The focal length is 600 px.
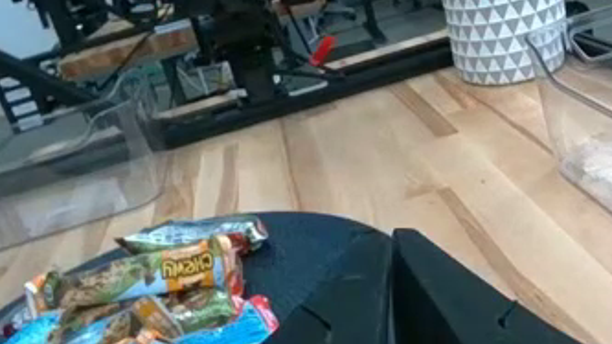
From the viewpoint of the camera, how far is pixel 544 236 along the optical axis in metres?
0.39

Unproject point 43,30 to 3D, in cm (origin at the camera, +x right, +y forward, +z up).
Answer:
(-116.5, 271.6, 63.2)

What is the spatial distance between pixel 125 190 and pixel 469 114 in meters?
0.36

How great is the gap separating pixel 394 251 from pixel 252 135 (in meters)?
0.64

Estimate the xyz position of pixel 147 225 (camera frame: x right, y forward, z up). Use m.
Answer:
(-0.148, 0.576, -0.050)

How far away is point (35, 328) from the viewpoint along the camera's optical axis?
1.136ft

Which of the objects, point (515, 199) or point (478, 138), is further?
point (478, 138)

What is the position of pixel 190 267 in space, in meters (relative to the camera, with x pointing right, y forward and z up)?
(-0.075, 0.400, -0.062)

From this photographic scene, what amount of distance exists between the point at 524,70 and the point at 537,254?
320mm

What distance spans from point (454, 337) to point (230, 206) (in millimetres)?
503

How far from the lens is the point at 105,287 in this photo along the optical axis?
1.284 ft

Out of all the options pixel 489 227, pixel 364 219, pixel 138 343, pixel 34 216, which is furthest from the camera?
pixel 34 216

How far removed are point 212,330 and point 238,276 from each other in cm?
5.9

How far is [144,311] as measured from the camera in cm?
36.0

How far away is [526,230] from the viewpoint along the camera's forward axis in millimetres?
398

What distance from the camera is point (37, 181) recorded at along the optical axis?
1.987 ft

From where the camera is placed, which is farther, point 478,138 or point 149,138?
point 149,138

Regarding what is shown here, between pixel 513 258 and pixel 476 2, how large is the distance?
339 mm

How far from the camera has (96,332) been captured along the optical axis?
0.35 metres

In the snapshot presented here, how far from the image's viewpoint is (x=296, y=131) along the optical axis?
0.70 meters

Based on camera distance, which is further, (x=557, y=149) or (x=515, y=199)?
(x=557, y=149)

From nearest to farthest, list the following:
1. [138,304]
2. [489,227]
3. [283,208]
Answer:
1. [138,304]
2. [489,227]
3. [283,208]

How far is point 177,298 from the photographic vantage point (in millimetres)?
394
